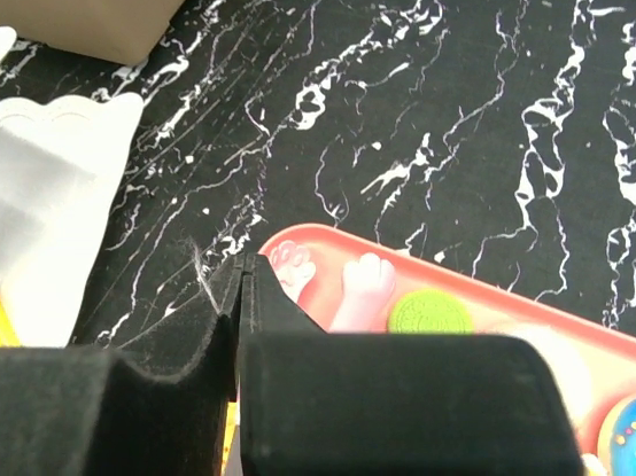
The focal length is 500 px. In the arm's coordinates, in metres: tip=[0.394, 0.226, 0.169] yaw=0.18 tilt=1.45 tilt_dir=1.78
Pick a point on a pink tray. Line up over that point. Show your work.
Pink tray: at (634, 367)
Spot straight below the gripper: (311, 382)
Gap right in the image ≈ 0.161 m
Gap up in the image ≈ -0.004 m
Image right, in the arm's axes = (cos(yaw), sin(yaw)) = (cos(0.18), sin(0.18)) = (0.984, 0.179)
Image up, in the arm's axes = (-sin(yaw), cos(yaw)) = (-0.179, 0.984)
Move = gap right × image right + gap up × image up = 0.161 × (0.984, 0.179) + (-0.004) × (-0.179, 0.984) = (0.159, 0.025) m
New position = tip + move = (0.394, 0.226) + (0.159, 0.025) = (0.553, 0.251) m
Length of the move = √(0.159² + 0.025²) = 0.161 m
Lined up before the move (within 0.02 m)? 0.161 ≥ 0.02, so no
